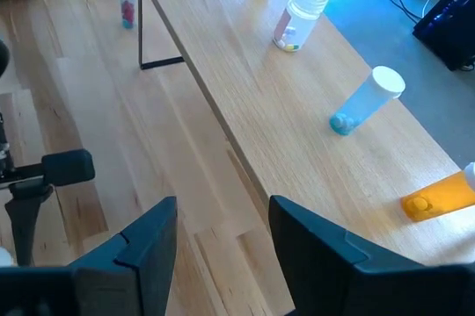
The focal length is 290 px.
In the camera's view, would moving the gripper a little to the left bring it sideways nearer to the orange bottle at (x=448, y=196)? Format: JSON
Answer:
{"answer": "no"}
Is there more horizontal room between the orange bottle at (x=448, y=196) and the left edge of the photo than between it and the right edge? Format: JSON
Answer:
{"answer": "yes"}
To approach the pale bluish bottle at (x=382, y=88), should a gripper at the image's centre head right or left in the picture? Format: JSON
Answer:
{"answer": "right"}
